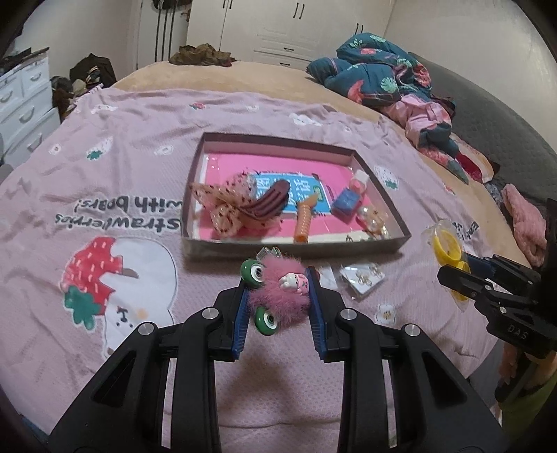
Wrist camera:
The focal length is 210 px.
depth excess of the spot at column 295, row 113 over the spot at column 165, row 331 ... 18.2 inches
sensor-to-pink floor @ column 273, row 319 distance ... 3.6 inches
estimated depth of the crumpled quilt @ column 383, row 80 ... 33.7 inches
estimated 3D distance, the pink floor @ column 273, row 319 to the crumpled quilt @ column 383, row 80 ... 48.8 inches
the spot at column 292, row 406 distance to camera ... 5.4 inches
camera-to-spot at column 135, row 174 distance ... 10.6 inches
